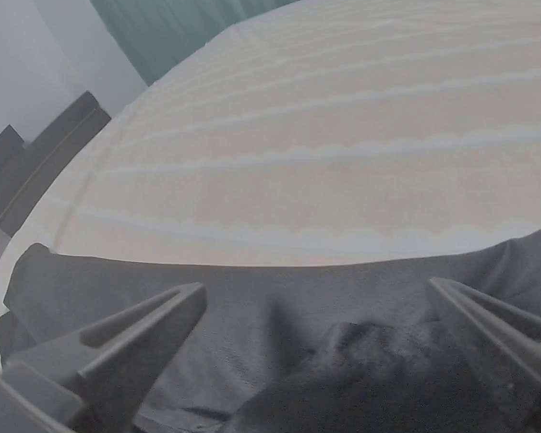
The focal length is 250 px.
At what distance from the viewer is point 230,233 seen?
7.43 inches

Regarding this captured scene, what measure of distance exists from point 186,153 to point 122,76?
7.498 feet

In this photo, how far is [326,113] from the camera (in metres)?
0.222

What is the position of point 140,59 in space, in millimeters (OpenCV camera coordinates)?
(-1214, -1312, 1834)

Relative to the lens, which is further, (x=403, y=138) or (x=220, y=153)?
(x=220, y=153)

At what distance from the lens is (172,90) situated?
23.12 inches

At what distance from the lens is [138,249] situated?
23.3 cm

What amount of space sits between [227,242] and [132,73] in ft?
8.228

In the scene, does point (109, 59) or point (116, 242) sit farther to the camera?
point (109, 59)

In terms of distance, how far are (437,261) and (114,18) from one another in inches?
100.76

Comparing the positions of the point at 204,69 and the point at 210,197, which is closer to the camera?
the point at 210,197

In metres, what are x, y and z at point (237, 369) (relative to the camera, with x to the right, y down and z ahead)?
(-0.018, 0.076, 0.118)

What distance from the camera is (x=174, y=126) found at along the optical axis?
397 mm

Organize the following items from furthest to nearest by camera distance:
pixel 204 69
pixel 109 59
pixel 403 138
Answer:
pixel 109 59 → pixel 204 69 → pixel 403 138

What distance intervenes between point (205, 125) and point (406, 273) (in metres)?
0.317

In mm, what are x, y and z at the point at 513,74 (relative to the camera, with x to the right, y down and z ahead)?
(220, -119, 134)

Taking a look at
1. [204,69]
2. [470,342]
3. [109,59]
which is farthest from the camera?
[109,59]

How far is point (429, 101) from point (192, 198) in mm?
235

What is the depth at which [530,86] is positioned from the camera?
0.120m

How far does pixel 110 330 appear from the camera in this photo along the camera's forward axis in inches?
2.46

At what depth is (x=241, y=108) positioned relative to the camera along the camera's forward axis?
0.315 metres

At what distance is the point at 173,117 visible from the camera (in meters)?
0.431

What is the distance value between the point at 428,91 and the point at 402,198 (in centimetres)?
12.0
